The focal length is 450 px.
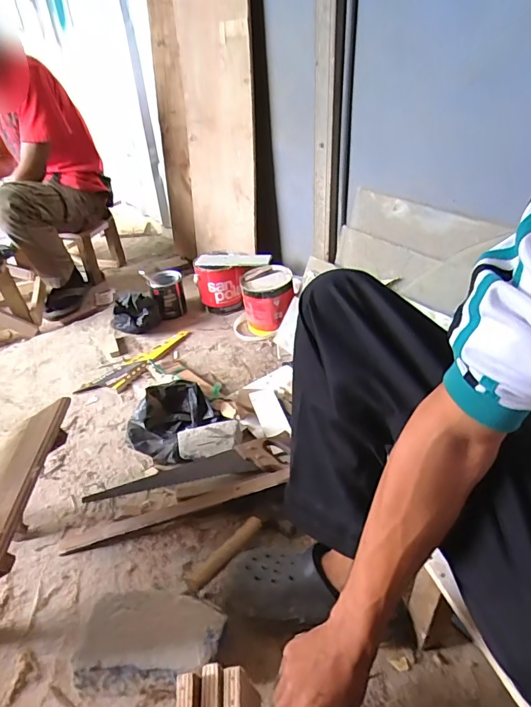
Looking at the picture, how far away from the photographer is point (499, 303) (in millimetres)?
316

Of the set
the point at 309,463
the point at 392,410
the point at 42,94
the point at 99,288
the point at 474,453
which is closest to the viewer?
the point at 474,453

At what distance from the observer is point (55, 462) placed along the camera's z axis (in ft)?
3.222

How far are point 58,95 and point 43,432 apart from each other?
0.970 meters

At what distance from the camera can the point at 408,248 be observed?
1.037m

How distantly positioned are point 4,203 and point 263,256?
2.438ft

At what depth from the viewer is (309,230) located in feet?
4.972

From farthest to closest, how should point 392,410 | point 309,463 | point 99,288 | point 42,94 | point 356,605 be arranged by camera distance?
1. point 99,288
2. point 42,94
3. point 309,463
4. point 392,410
5. point 356,605

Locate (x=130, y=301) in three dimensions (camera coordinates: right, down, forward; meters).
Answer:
(-0.398, -0.155, 1.328)

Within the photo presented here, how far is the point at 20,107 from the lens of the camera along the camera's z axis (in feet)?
4.017

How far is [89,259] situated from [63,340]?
41.0 centimetres

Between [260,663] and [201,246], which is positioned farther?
[201,246]

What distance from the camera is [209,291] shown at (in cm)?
140.3

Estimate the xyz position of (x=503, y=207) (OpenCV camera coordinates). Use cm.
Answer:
(45.8, -28.2, 86.5)

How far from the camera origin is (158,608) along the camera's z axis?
0.660 meters

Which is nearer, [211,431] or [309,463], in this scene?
[309,463]

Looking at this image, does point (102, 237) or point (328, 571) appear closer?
point (328, 571)

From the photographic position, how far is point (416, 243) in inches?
40.13

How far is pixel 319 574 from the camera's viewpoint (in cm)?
65.1

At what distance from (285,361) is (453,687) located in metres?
0.779

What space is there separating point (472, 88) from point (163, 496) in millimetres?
952

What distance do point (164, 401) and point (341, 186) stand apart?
0.731 meters

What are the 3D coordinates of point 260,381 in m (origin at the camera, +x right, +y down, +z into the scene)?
(-0.012, 0.072, 1.173)
